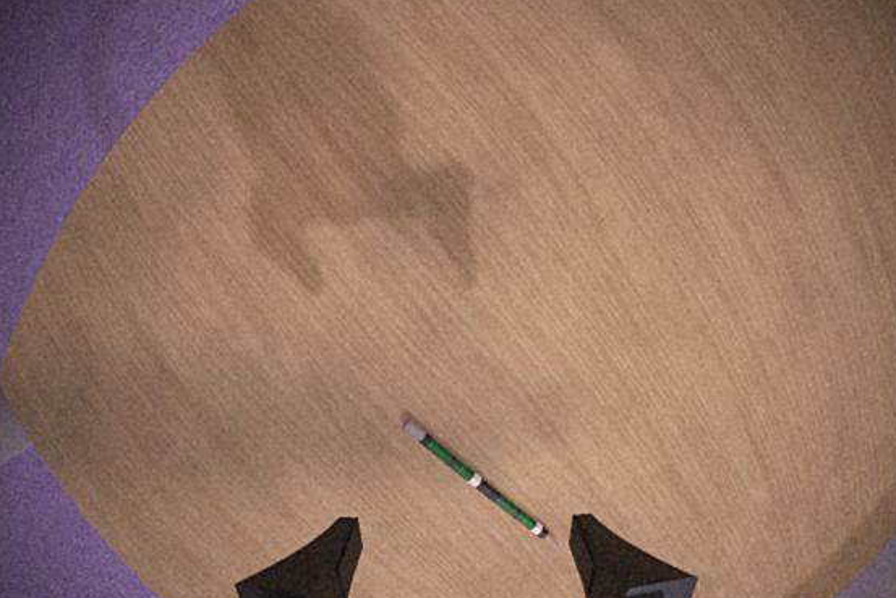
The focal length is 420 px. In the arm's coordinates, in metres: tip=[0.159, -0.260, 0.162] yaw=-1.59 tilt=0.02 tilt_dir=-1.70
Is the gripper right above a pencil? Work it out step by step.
Pencil: pixel (475, 480)
Spot straight below the gripper: (460, 421)
Gap right in the image: about 0.008 m
Gap up in the image: about -0.033 m
Image right, in the arm's axes = (cos(yaw), sin(yaw)) = (cos(-1.59), sin(-1.59)) = (-0.019, -1.000)
Image up, in the arm's axes = (-sin(yaw), cos(yaw)) = (1.000, -0.019)
Move = gap right * image right + gap up * image up = 0.008 * (-0.019, -1.000) + (-0.033) * (1.000, -0.019) = (-0.033, -0.007) m
New position = tip + move = (0.159, -0.260) + (-0.033, -0.007) = (0.126, -0.267) m
Length of the move = sqrt((-0.033)^2 + (-0.007)^2) = 0.034 m
Lined up (within 0.02 m)? 0.034 >= 0.02, so no
